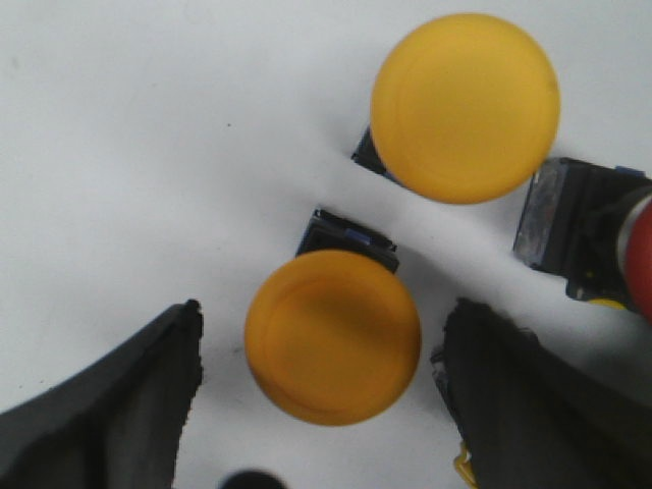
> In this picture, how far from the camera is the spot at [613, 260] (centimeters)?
About 12.1 centimeters
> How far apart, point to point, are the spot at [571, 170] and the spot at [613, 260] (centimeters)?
About 3.8 centimeters
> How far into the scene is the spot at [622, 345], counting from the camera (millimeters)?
About 184 millimeters
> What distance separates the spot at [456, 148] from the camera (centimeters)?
About 10.2 centimeters
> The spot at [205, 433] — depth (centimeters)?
About 19.1 centimeters
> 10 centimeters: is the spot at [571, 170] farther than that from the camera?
Yep
